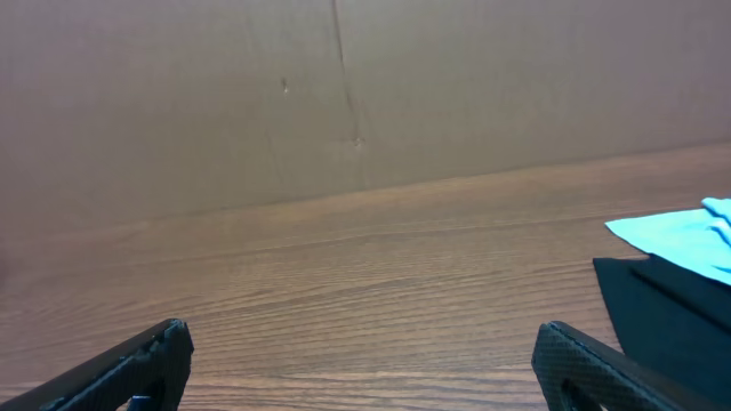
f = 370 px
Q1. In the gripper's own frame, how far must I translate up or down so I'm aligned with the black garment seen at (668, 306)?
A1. 13.0cm down

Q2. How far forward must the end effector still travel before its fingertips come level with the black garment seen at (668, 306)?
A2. 16.8cm

